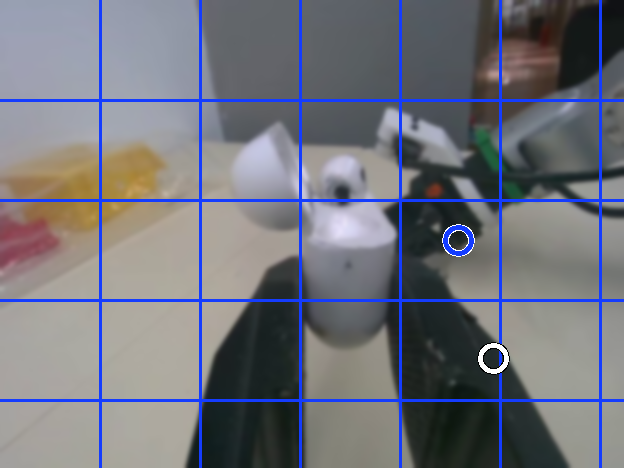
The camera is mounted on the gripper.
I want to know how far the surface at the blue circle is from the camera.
Roughly 10.6 inches

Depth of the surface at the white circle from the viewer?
Roughly 2.5 inches

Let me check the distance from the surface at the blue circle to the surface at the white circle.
Roughly 8.6 inches

